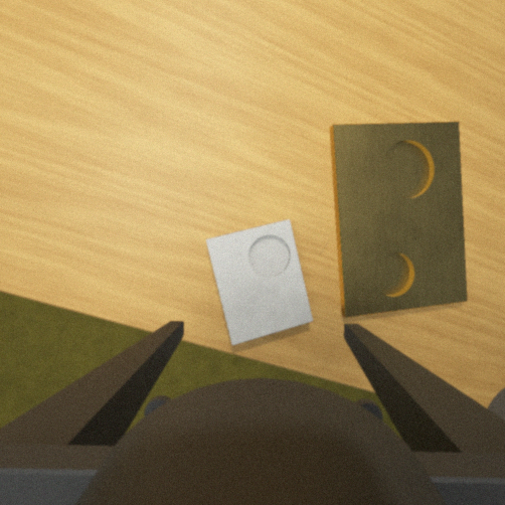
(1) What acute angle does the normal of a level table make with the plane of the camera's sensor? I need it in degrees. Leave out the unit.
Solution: 81
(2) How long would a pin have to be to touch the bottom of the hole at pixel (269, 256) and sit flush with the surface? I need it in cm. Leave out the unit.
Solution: 0.4
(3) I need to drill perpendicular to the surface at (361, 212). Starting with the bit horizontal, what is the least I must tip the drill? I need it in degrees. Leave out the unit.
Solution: 90
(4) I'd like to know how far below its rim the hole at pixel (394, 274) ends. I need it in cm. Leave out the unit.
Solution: 0.6
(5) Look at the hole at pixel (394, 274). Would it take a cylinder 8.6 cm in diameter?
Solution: no
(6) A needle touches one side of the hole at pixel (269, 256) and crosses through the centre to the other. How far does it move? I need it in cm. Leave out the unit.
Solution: 3.4
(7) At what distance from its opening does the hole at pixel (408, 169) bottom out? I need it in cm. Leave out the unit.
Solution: 0.6
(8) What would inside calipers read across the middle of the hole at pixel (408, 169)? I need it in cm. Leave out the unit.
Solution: 5.1
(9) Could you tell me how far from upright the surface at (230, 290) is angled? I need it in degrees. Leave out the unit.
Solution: 90
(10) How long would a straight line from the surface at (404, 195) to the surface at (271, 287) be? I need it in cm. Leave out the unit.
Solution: 14.7
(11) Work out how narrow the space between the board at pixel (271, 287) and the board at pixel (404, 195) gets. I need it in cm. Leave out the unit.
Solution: 3.1
